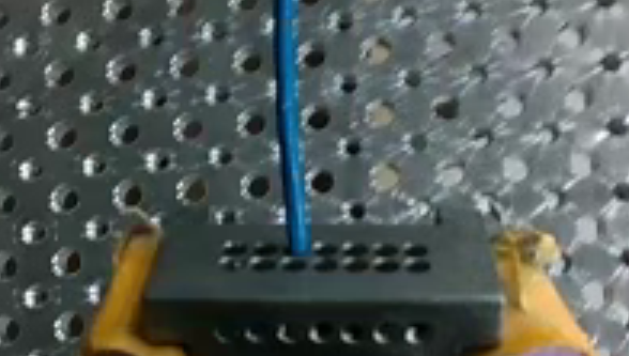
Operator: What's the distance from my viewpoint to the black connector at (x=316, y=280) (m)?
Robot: I'd estimate 0.113 metres.
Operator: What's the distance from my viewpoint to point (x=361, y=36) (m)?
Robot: I'd estimate 0.300 metres.
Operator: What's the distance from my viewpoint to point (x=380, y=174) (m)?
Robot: I'd estimate 0.296 metres.
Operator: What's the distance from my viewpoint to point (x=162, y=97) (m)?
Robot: I'd estimate 0.306 metres.
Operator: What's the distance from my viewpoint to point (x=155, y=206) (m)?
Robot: I'd estimate 0.298 metres.
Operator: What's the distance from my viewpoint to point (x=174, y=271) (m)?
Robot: I'd estimate 0.116 metres.
